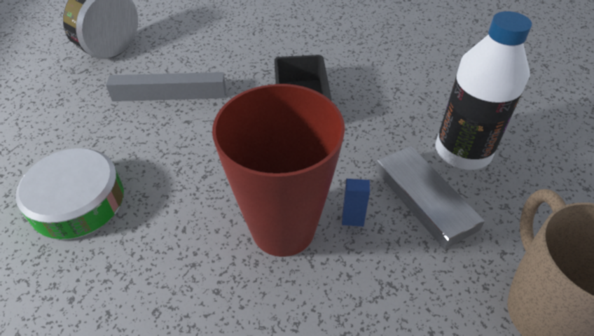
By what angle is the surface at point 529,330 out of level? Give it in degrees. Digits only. 81
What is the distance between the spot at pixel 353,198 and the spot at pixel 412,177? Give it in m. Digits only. 0.079
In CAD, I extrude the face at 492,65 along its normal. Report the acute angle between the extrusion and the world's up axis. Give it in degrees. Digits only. 61
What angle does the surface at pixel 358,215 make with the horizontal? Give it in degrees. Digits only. 90
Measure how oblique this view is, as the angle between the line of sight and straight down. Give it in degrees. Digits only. 41
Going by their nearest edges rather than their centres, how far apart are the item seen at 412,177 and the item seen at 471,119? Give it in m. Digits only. 0.028
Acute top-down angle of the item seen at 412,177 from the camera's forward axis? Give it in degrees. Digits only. 28
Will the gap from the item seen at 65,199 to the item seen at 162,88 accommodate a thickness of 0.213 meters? no
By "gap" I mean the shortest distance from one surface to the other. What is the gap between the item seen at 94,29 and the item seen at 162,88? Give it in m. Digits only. 0.052
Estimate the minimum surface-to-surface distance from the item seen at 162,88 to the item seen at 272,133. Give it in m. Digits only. 0.159
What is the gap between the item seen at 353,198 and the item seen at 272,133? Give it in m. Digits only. 0.016
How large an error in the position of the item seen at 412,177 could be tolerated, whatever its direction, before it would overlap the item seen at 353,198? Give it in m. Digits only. 0.040
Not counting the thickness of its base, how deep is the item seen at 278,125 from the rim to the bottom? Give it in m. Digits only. 0.119
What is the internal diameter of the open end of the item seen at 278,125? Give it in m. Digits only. 0.087
